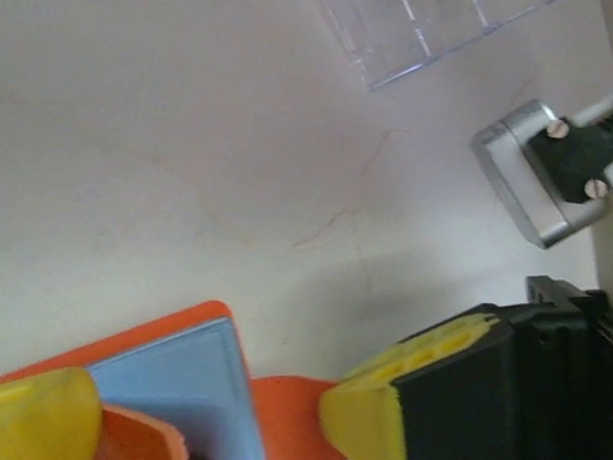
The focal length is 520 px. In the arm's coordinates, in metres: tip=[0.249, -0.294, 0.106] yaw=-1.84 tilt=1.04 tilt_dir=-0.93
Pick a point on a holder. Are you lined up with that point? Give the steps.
Holder: pixel (183, 374)
Going straight down, the gripper lands at: (149, 382)
Offset right in the picture ~ 0.011 m
Offset up in the picture ~ 0.003 m
Picture right, in the arm's axes = (cos(yaw), sin(yaw)) = (cos(-1.84), sin(-1.84)) = (-0.266, -0.964)
Picture up, in the arm's axes = (-sin(yaw), cos(yaw)) = (0.964, -0.266)
Move = offset right * picture right + offset up * picture up = 0.011 * (-0.266, -0.964) + 0.003 * (0.964, -0.266) = (0.000, -0.011) m
Target = tip + move = (0.249, -0.294) + (0.000, -0.011) = (0.249, -0.305) m
Distance to move = sqrt(0.000**2 + (-0.011)**2) = 0.011 m
Lined up (within 0.02 m)? 0.011 < 0.02, so yes
